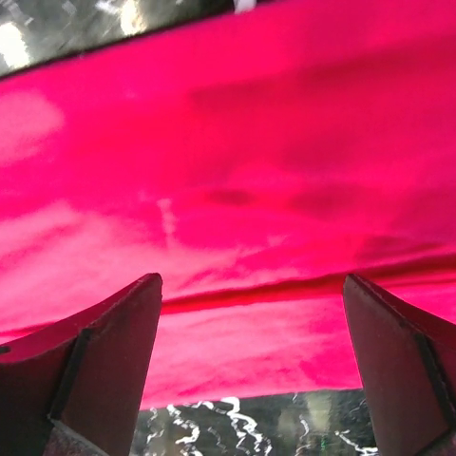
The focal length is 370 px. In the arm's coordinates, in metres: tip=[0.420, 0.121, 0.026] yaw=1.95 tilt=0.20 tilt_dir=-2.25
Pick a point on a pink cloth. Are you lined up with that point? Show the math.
Pink cloth: at (253, 157)
Going straight down, the gripper lands at: (254, 258)
Error right in the image ~ -0.001 m
Error up in the image ~ 0.050 m
Image right, in the arm's axes = (cos(yaw), sin(yaw)) = (cos(1.95), sin(1.95)) = (-0.370, 0.929)
Image up, in the arm's axes = (-sin(yaw), cos(yaw)) = (-0.929, -0.370)
Move = error right * image right + error up * image up = -0.001 * (-0.370, 0.929) + 0.050 * (-0.929, -0.370) = (-0.046, -0.019) m
Goal = tip + move = (0.420, 0.121) + (-0.046, -0.019) = (0.374, 0.102) m
Distance to move = sqrt((-0.046)**2 + (-0.019)**2) = 0.050 m
Lined up (within 0.02 m)? 0.050 >= 0.02, so no
